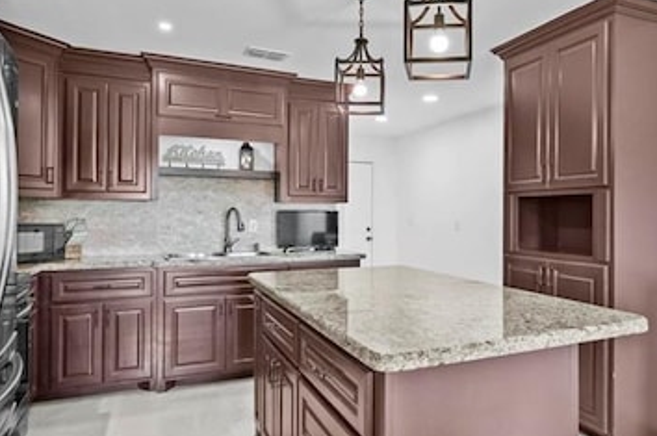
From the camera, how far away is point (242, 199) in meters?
4.90

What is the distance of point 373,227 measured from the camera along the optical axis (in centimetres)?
784

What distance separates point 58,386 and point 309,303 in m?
2.72

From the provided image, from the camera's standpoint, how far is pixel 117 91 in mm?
4266

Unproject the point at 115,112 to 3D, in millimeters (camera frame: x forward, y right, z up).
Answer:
(4259, -1604, 814)

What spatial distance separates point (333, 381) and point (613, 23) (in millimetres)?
2464

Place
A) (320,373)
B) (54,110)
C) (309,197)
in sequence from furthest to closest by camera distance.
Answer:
(309,197)
(54,110)
(320,373)

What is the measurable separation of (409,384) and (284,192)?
3395mm

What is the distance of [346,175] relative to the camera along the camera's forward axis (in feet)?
16.4

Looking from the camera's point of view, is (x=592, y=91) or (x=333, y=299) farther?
(x=592, y=91)

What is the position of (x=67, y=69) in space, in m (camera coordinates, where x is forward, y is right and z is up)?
(4.15, -1.90, 1.10)

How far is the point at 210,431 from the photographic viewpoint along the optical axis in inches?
129

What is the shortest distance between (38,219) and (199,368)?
1.69 m

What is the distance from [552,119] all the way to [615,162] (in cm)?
56

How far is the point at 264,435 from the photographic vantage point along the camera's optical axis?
2.83m

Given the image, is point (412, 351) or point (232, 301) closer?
point (412, 351)

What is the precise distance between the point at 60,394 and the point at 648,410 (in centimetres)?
386

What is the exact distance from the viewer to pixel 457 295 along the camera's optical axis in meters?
2.11

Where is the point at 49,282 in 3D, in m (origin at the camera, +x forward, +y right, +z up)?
(3.84, -1.88, -0.45)

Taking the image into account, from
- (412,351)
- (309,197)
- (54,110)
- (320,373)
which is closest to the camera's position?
(412,351)

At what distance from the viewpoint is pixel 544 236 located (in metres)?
3.67

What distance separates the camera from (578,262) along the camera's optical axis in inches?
118
